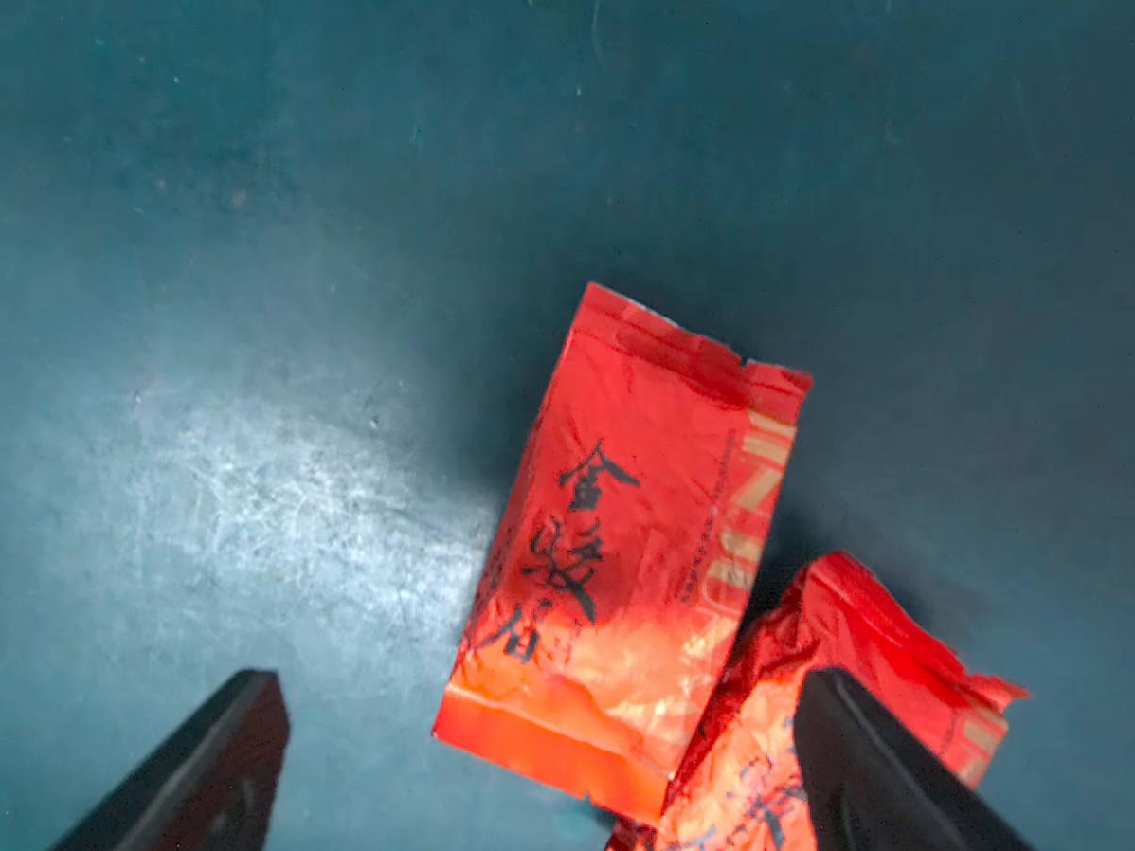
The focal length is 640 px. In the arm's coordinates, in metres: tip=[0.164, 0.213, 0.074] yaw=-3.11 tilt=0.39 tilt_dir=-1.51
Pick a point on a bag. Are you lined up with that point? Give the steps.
Bag: pixel (623, 560)
Where the gripper would land: (524, 594)
Offset right in the picture ≈ 0.021 m
Offset up in the picture ≈ 0.007 m
Picture right, in the arm's axes = (cos(yaw), sin(yaw)) = (cos(-3.11), sin(-3.11)) = (-1.000, -0.032)
Picture up, in the arm's axes = (-sin(yaw), cos(yaw)) = (0.032, -1.000)
Move = offset right × picture right + offset up × picture up = 0.021 × (-1.000, -0.032) + 0.007 × (0.032, -1.000) = (-0.021, -0.008) m
Goal = tip + move = (0.164, 0.213) + (-0.021, -0.008) = (0.143, 0.205) m
Distance to move = √((-0.021)² + (-0.008)²) = 0.022 m
Lined up (within 0.02 m)? 0.022 ≥ 0.02, so no
